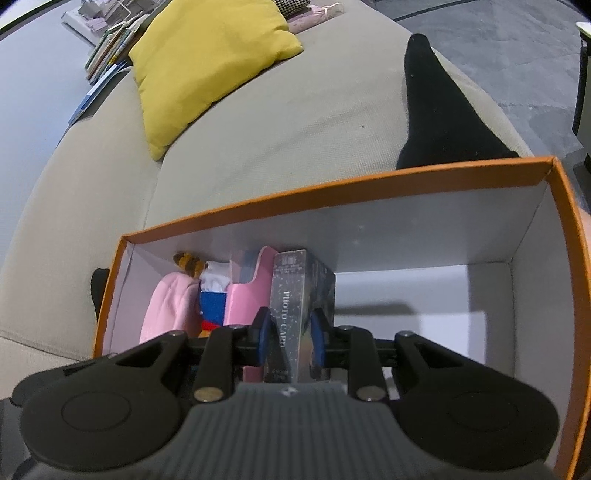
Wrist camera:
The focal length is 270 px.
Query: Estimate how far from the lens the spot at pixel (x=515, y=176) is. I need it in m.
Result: 0.079
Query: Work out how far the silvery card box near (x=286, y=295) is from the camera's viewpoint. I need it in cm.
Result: 16.2
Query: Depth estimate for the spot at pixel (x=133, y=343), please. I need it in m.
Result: 0.199
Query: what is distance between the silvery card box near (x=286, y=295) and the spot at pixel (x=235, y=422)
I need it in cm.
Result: 11.6
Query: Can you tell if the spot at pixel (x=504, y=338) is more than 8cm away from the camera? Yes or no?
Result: yes
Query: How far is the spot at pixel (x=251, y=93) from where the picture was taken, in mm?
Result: 437
